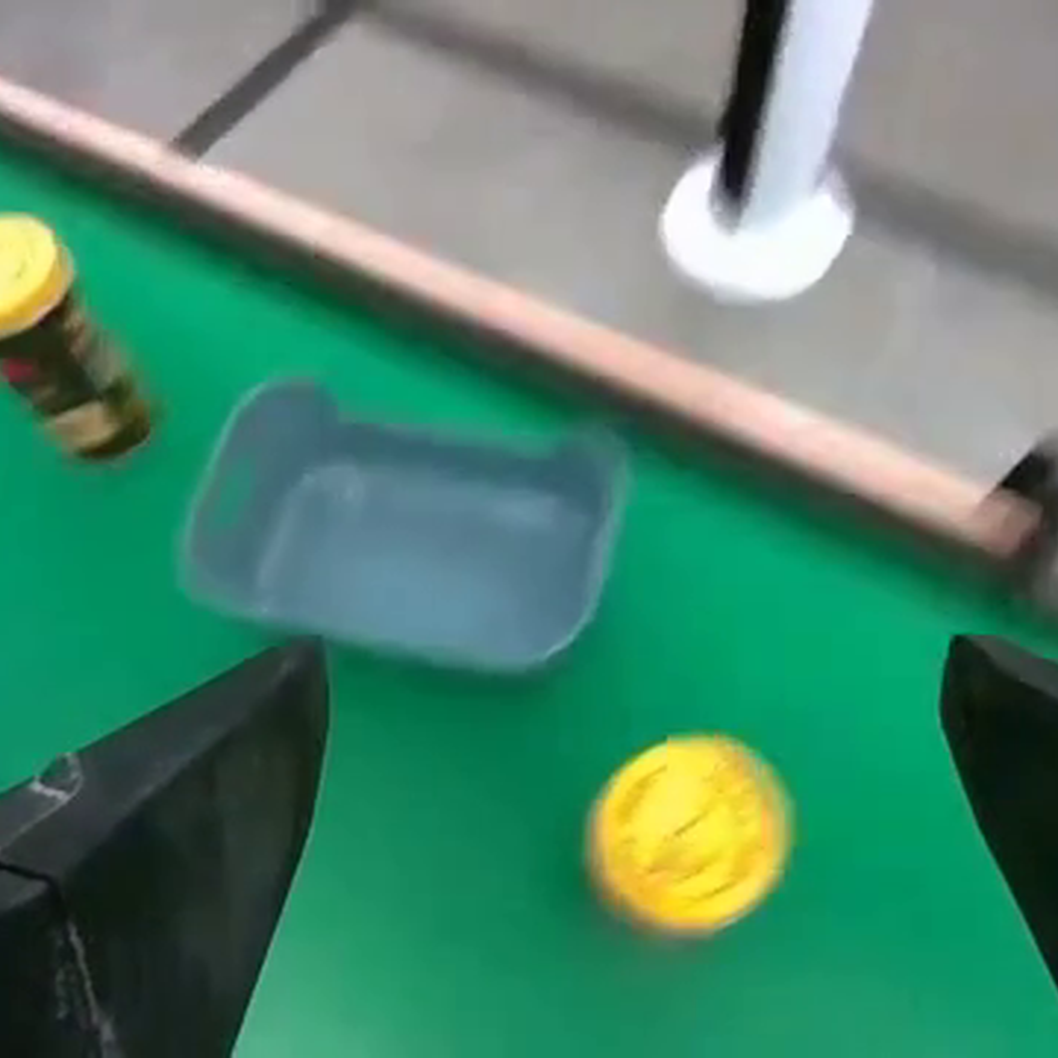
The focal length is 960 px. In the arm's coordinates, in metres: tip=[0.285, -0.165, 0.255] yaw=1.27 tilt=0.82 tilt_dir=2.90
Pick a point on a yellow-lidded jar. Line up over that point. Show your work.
Yellow-lidded jar: pixel (683, 833)
Where the gripper would land: (646, 866)
Offset right in the image ≈ 0.010 m
Offset up in the image ≈ 0.008 m
Image right, in the arm's axes = (cos(yaw), sin(yaw)) = (cos(1.27), sin(1.27)) = (0.296, 0.955)
Image up, in the arm's axes = (-sin(yaw), cos(yaw)) = (-0.955, 0.296)
Move = offset right × image right + offset up × image up = 0.010 × (0.296, 0.955) + 0.008 × (-0.955, 0.296) = (-0.005, 0.012) m
New position = tip + move = (0.285, -0.165) + (-0.005, 0.012) = (0.280, -0.153) m
Distance to move = √((-0.005)² + 0.012²) = 0.013 m
Lined up already (within 0.02 m)? 0.013 < 0.02, so yes
